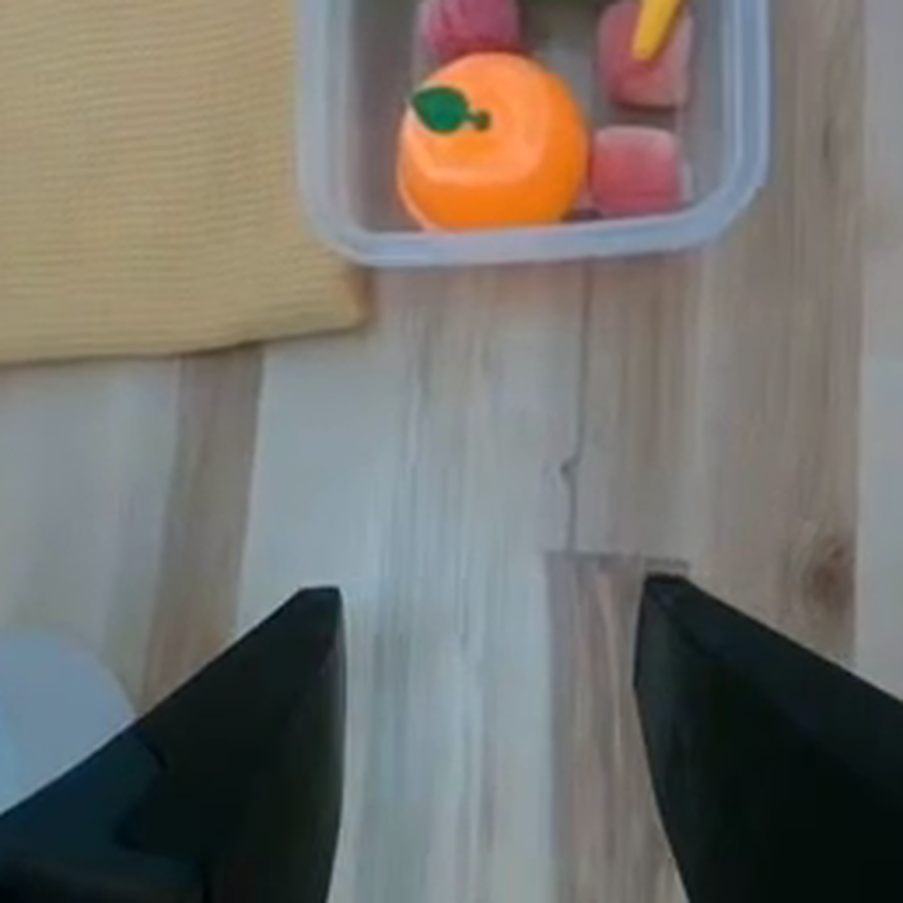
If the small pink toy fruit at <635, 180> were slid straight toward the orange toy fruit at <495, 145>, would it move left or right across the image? left
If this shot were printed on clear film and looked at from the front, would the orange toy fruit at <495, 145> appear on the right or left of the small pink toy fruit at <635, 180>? left
